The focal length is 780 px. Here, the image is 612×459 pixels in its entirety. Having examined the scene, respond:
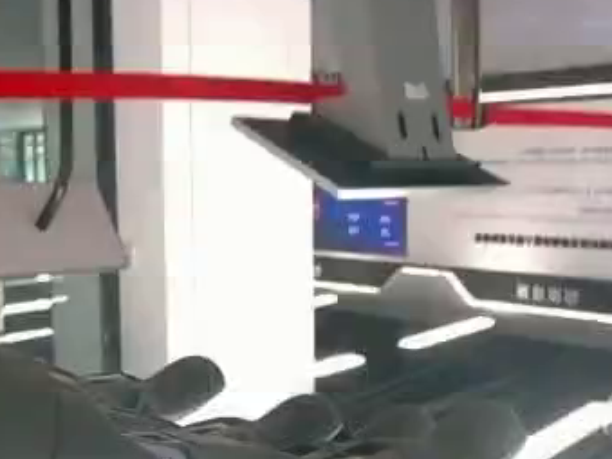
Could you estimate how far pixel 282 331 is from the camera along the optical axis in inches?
141.90

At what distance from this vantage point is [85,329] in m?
3.64

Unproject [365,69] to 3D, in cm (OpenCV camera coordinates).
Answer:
(10.5, -28.1, 137.5)

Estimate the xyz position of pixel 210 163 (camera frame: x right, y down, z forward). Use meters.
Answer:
(-0.411, -0.283, 3.368)

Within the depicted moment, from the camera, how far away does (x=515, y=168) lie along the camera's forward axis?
6891 mm

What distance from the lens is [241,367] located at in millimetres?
3496

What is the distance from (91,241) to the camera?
4.907 ft

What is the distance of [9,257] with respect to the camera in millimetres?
1373

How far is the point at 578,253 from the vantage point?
6554 millimetres

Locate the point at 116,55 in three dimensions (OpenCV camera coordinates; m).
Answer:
(-0.851, -0.784, 3.510)

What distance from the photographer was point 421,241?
7.55 metres

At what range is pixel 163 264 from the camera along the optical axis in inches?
130.45
